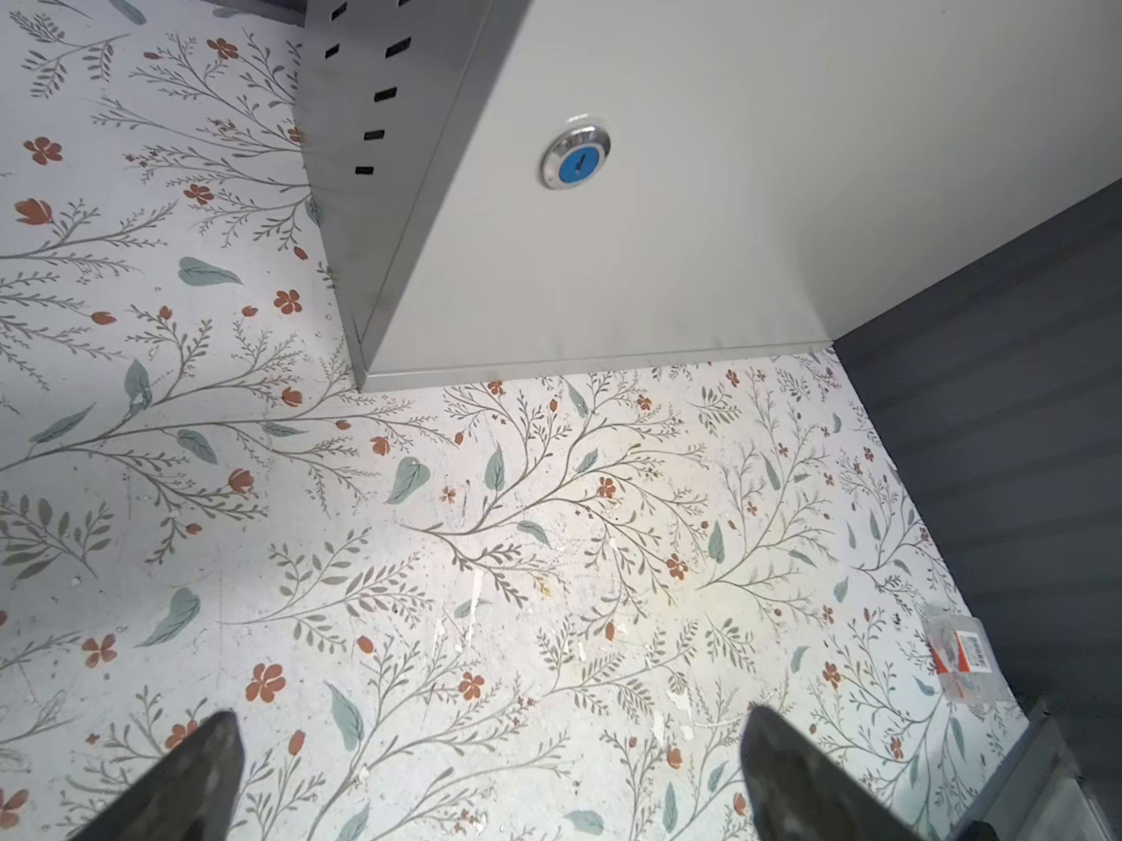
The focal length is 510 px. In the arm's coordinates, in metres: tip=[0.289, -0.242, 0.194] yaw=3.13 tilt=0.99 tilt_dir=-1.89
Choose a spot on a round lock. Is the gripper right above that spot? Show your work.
Round lock: pixel (575, 159)
Spot straight below the gripper: (323, 726)
Error right in the image ≈ 0.036 m
Error up in the image ≈ 0.173 m
Image right, in the arm's axes = (cos(yaw), sin(yaw)) = (cos(3.13), sin(3.13)) = (-1.000, 0.012)
Image up, in the arm's axes = (-sin(yaw), cos(yaw)) = (-0.012, -1.000)
Move = error right × image right + error up × image up = 0.036 × (-1.000, 0.012) + 0.173 × (-0.012, -1.000) = (-0.038, -0.173) m
New position = tip + move = (0.289, -0.242) + (-0.038, -0.173) = (0.251, -0.415) m
Length of the move = √((-0.038)² + (-0.173)²) = 0.177 m
Lined up (within 0.02 m)? 0.177 ≥ 0.02, so no
